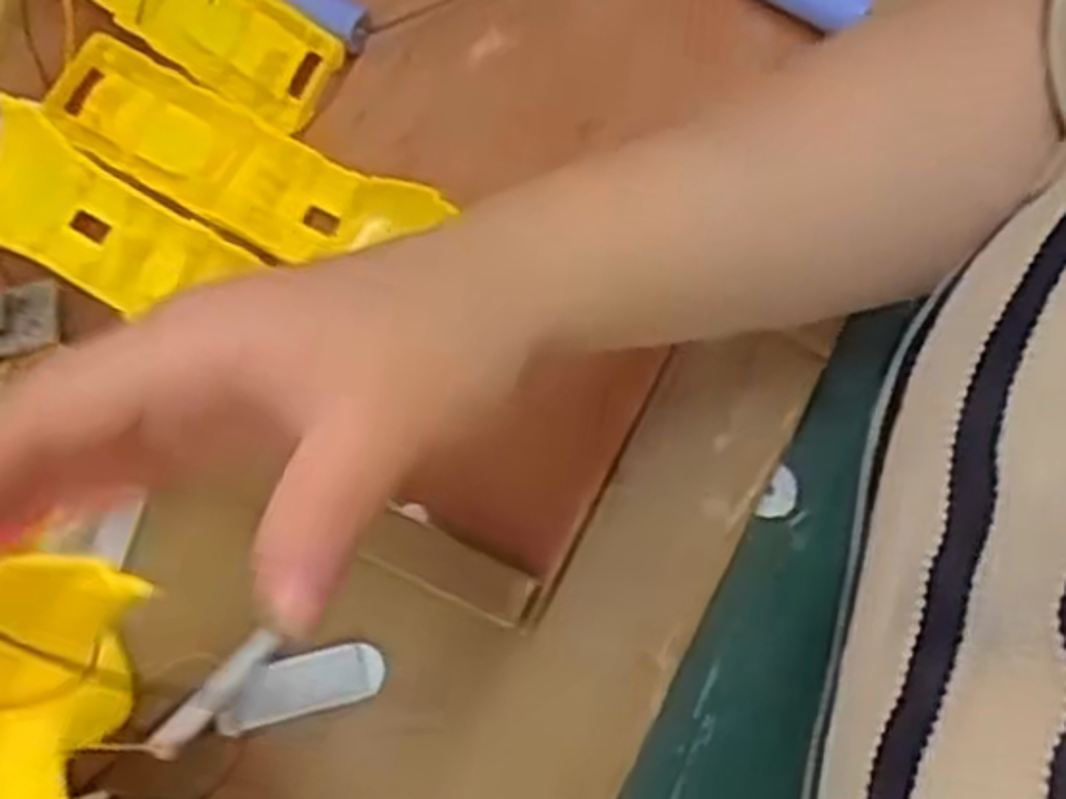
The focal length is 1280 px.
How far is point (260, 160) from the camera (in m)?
0.459
